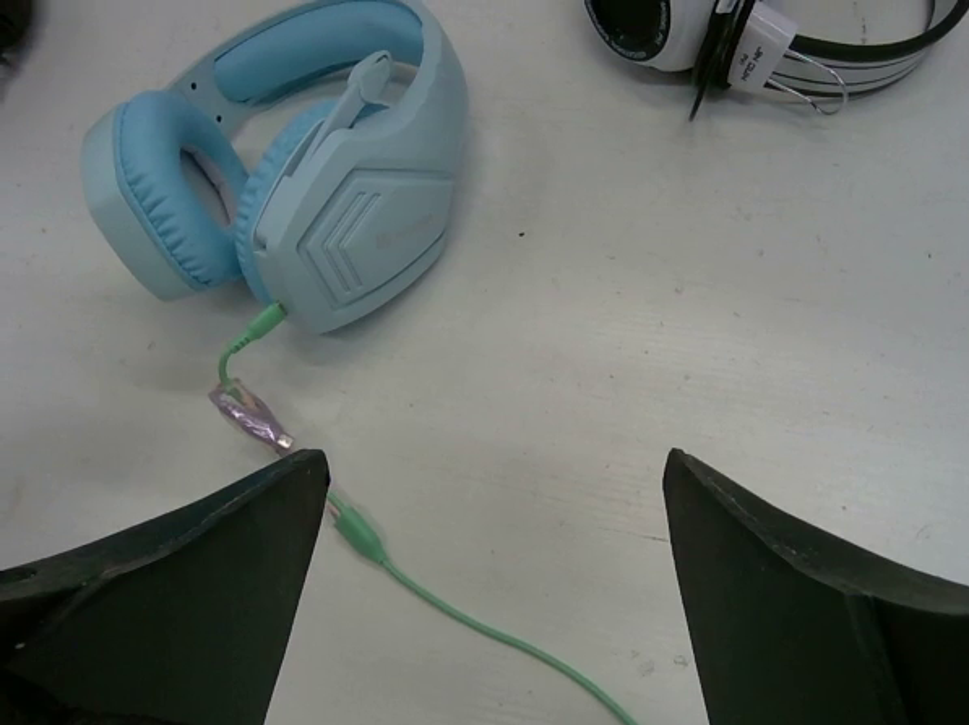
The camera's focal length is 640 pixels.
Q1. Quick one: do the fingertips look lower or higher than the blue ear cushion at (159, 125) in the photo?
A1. Lower.

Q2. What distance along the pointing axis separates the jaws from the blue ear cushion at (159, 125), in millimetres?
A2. 199 millimetres.

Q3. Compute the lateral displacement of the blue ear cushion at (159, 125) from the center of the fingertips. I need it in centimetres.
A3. Left by 16.2 centimetres.

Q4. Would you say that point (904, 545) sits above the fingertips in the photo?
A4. No.

